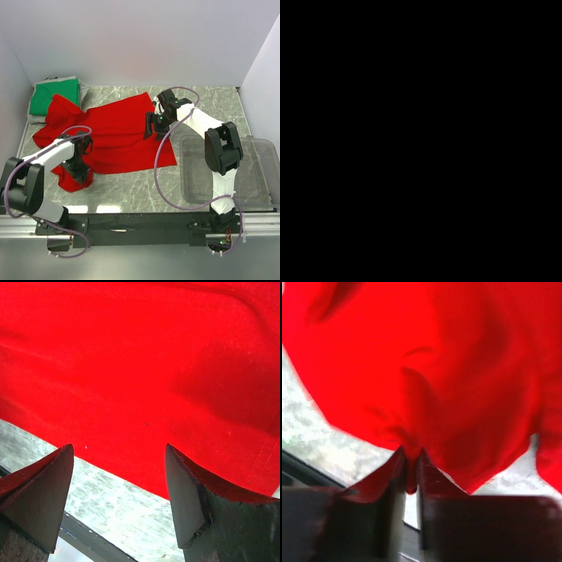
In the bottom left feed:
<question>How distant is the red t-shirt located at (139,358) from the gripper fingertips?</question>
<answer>approx. 75 mm</answer>
